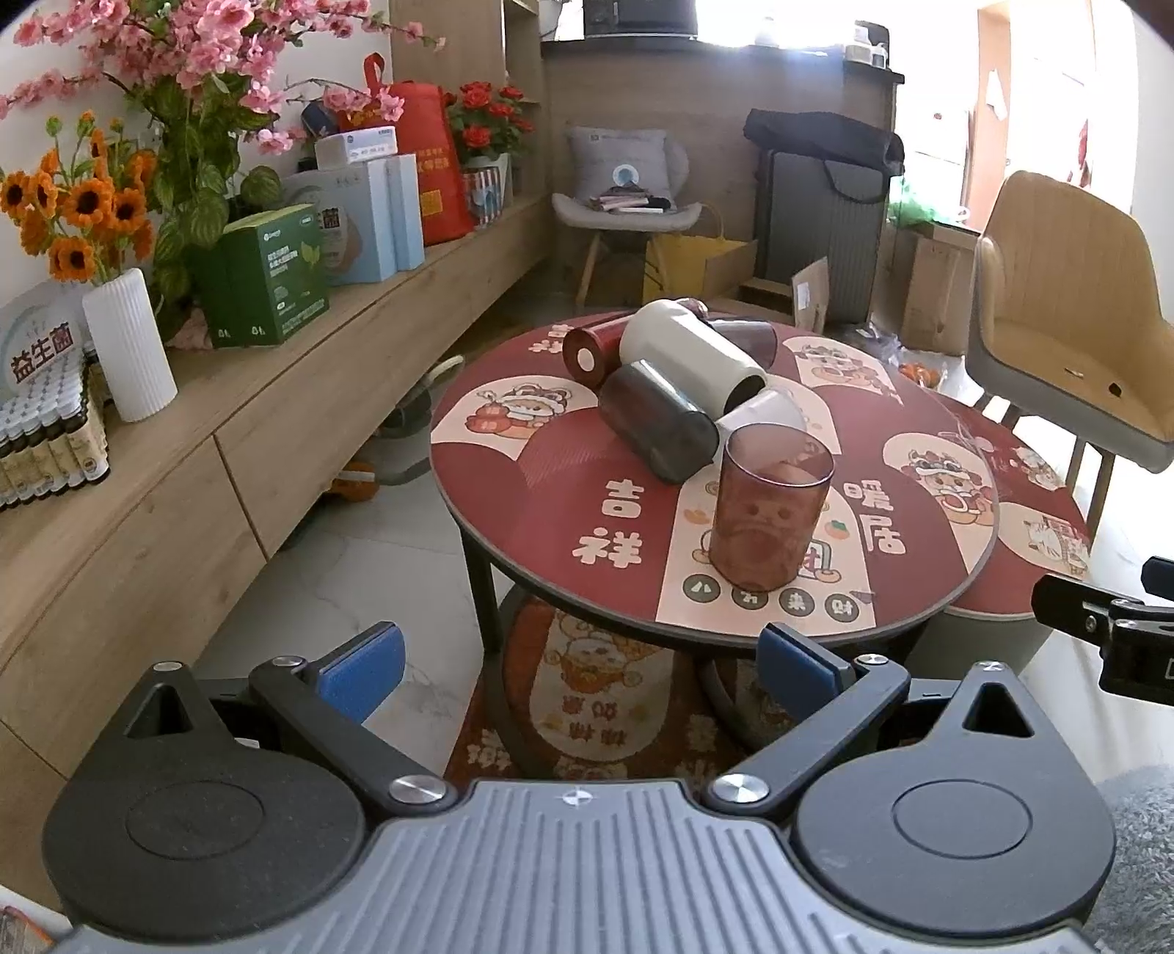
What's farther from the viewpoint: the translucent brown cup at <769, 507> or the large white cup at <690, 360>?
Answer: the large white cup
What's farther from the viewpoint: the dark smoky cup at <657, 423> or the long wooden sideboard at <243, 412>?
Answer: the long wooden sideboard
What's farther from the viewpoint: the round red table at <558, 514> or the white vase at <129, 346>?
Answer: the white vase
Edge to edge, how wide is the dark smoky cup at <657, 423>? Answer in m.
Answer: roughly 0.058 m
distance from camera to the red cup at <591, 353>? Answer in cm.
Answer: roughly 53.6 cm
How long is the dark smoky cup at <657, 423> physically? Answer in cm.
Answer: roughly 10.6 cm
